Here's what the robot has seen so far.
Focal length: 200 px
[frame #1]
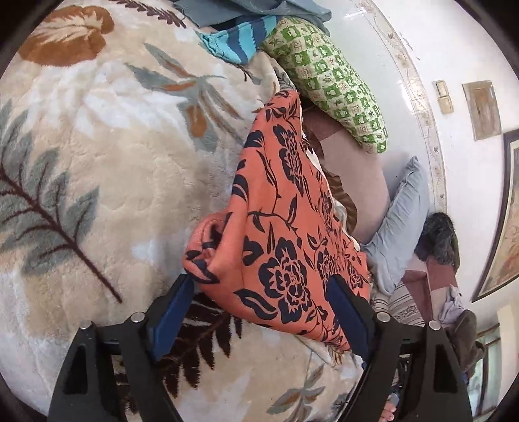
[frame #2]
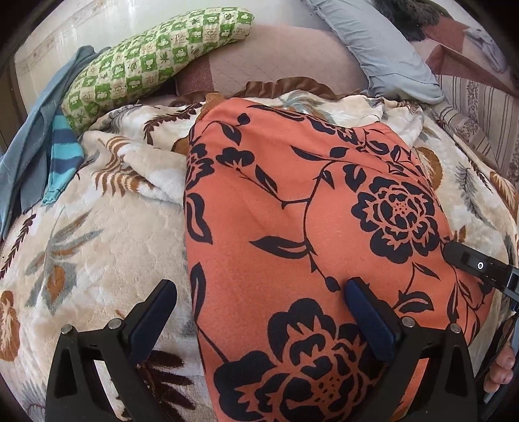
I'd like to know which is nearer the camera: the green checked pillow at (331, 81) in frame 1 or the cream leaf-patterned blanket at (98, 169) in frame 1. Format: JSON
{"value": "cream leaf-patterned blanket"}
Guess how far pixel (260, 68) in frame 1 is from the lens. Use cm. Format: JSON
{"value_cm": 31.3}
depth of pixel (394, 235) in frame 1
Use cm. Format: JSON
{"value_cm": 63.3}
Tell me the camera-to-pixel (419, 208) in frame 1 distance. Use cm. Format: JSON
{"value_cm": 68.1}
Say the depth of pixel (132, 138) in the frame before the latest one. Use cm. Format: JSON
{"value_cm": 8.8}
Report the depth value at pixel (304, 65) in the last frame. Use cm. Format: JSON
{"value_cm": 40.7}
